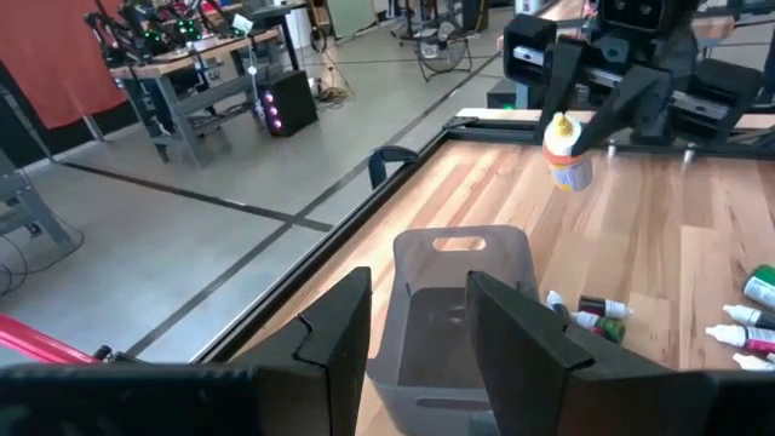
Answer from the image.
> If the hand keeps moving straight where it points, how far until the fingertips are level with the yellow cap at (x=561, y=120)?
0.201 m.
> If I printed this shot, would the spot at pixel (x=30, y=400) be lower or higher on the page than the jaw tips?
Lower.
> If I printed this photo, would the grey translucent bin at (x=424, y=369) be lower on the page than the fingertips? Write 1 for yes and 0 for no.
1.
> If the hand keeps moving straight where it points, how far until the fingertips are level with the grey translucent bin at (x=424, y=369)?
0.209 m.
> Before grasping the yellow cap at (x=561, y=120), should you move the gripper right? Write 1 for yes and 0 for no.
1
